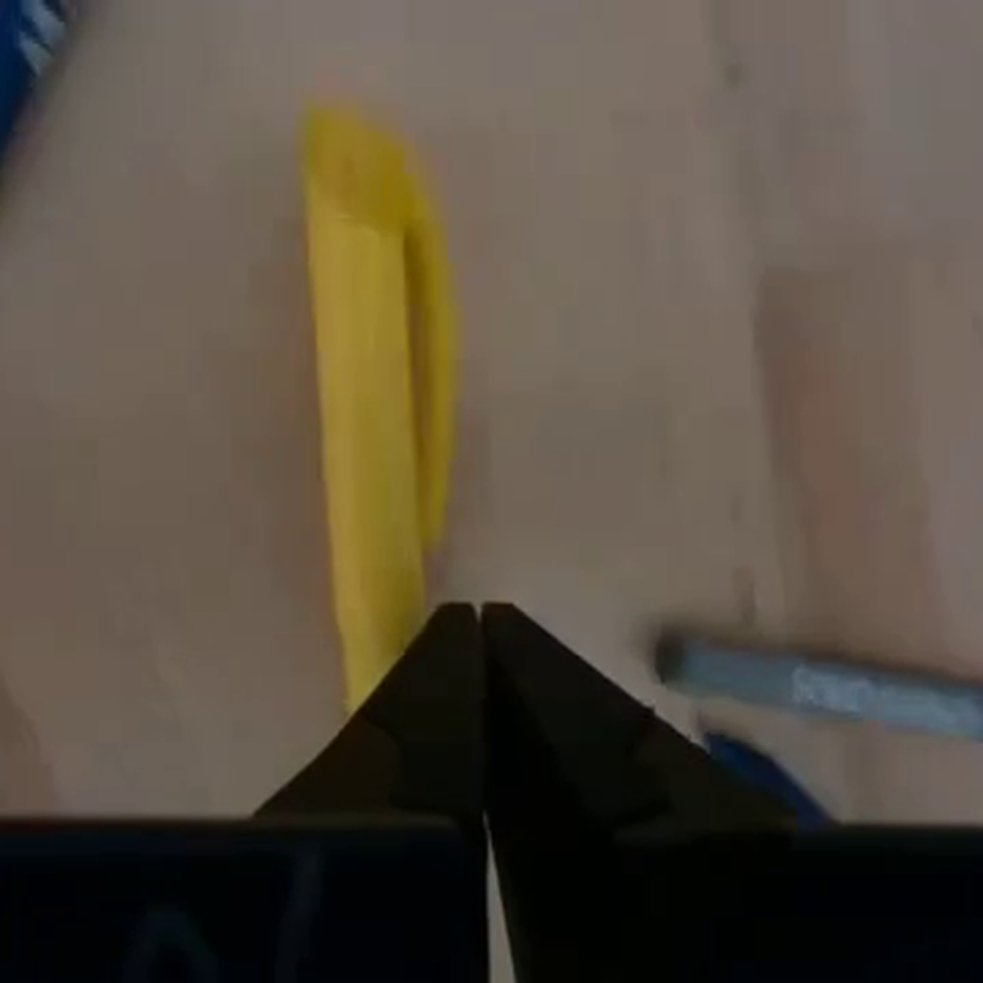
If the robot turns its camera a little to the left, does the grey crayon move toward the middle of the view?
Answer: no
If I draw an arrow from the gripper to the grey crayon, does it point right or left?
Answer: right
